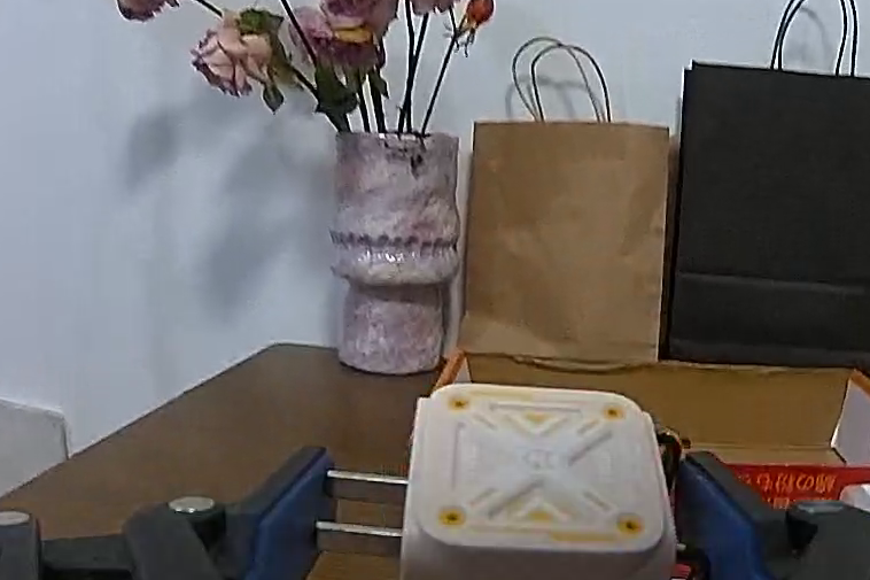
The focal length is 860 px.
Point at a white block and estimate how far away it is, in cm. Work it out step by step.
Pixel: (541, 512)
Edges: (404, 517), (674, 532)
Span in pixels = √((674 - 404)² + (532 - 517)²) = 270 px
Actual span ≈ 3.9 cm
Distance from the camera = focal length × actual span / span in pixels = 860 × 3.9 / 270 = 12.4 cm
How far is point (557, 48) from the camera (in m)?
0.893
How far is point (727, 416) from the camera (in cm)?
67.2
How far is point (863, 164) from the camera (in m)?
0.751
